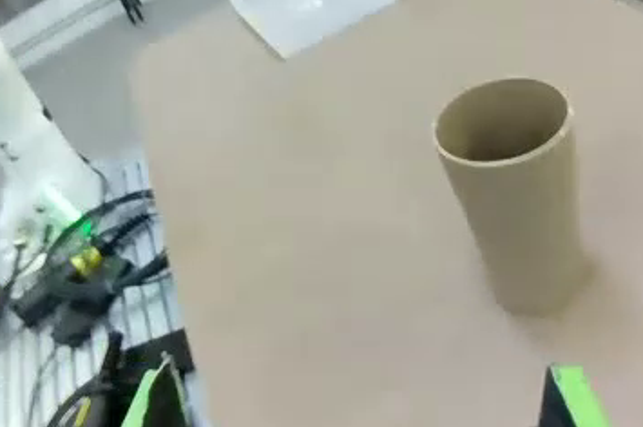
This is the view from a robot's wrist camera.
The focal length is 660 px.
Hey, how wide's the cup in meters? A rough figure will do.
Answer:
0.07
